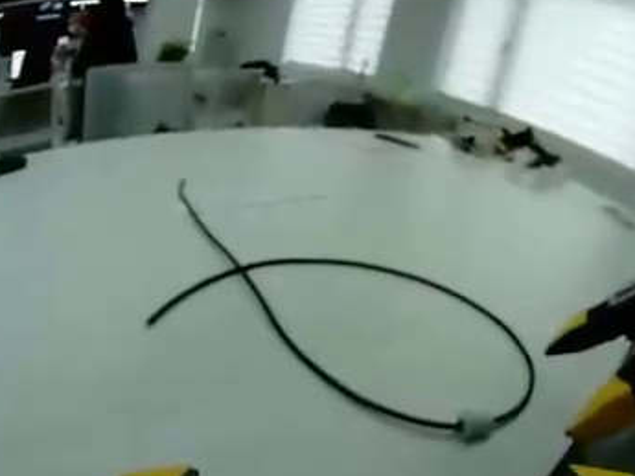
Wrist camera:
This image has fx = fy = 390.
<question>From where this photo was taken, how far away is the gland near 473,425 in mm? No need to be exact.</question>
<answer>~272 mm</answer>
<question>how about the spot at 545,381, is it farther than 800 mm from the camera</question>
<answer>no</answer>
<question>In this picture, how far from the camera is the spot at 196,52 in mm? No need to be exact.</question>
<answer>~5736 mm</answer>
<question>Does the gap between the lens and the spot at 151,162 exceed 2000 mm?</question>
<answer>no</answer>
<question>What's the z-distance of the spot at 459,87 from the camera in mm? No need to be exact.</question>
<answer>~2589 mm</answer>
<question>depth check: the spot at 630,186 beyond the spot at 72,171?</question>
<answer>yes</answer>
